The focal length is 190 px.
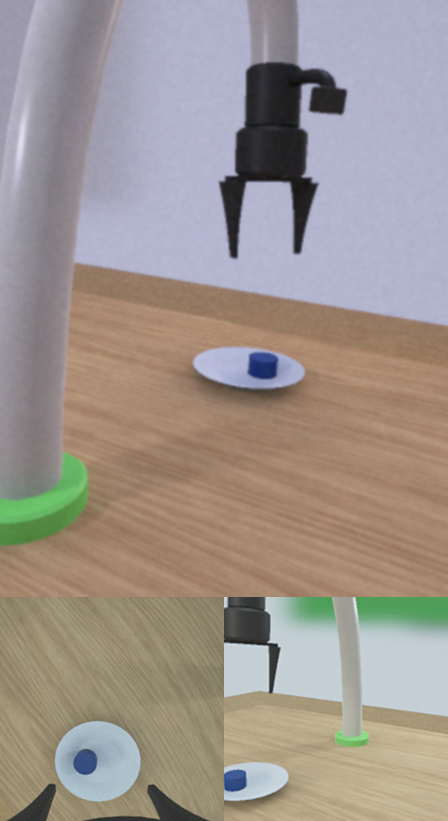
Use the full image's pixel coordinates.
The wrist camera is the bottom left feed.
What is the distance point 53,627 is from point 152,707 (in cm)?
22.7

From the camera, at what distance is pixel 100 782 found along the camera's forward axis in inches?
12.60

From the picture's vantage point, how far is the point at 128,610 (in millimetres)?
310

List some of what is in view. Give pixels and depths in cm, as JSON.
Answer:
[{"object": "plate", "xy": [110, 759], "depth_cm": 31.8}, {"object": "cylinder", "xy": [85, 761], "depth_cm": 29.3}]

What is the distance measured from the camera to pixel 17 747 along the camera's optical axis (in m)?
0.314

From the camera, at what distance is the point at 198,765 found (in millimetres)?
331

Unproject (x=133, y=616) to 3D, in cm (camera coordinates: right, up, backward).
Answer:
(4.1, 16.8, -31.1)

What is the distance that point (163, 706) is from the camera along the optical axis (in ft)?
1.055

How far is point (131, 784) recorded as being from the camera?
12.18 inches

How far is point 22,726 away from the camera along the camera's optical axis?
1.026 ft

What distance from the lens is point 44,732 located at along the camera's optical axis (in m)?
0.315

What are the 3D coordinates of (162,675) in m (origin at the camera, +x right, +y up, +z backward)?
(0.090, 0.059, -0.319)
